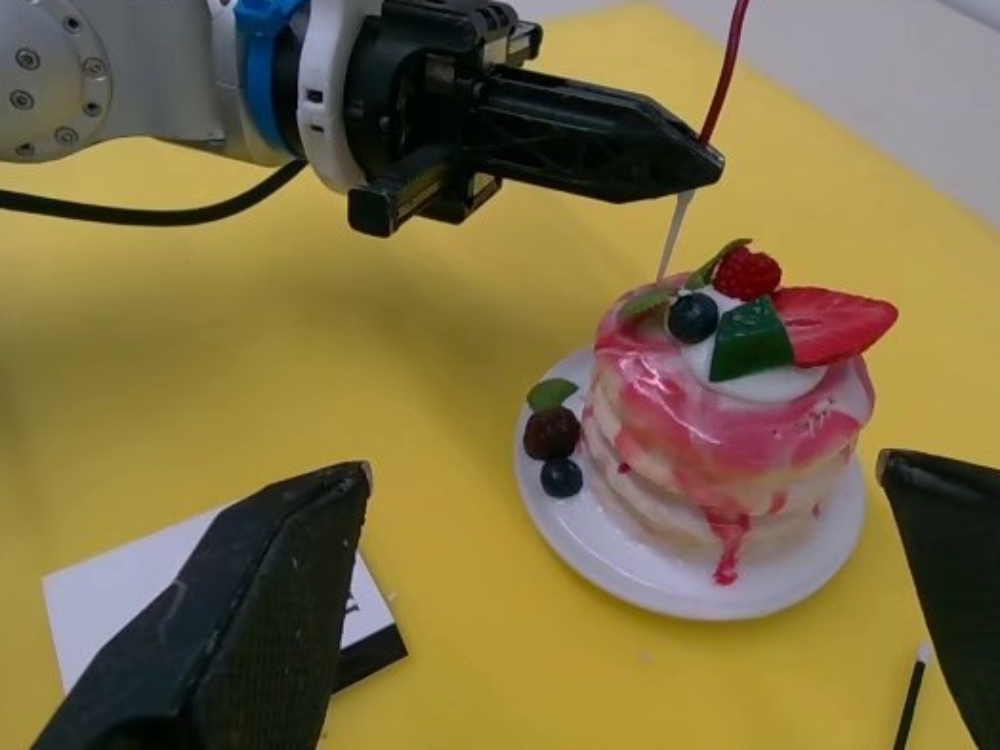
(1) If I'm looking through this camera, how far away is the cake? Roughly is fine.
Solution: By my estimate, the cake is 20 centimetres from the camera.
(2) will need to grip the cake, how wide is it
Roughly is fine.
Solution: The cake measures 8 centimetres across.
